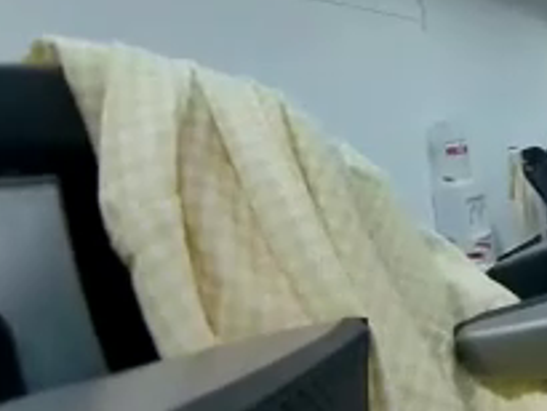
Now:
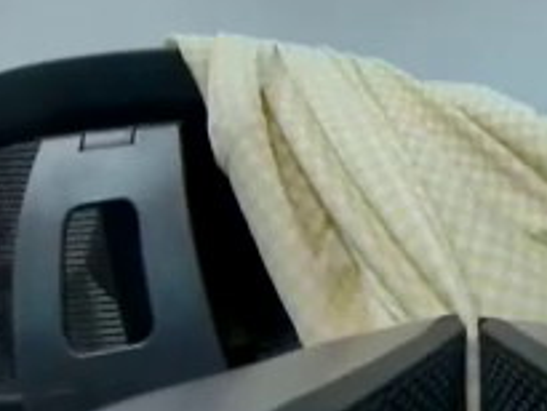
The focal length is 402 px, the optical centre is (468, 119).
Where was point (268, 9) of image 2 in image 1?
[126, 20]
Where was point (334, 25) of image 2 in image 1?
[197, 44]
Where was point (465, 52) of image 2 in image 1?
[334, 82]
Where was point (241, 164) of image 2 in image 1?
[172, 255]
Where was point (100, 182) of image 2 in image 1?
out of view
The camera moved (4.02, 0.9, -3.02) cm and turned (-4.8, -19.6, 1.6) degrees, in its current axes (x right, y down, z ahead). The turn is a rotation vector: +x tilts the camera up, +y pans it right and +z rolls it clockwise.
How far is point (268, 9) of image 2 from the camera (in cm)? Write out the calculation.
In image 1: (126, 20)
Lens distortion: too large to triangulate
Estimated depth: about 194.5 cm
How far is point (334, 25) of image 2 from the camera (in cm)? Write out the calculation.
In image 1: (197, 44)
Lens distortion: too large to triangulate
Estimated depth: about 214.1 cm
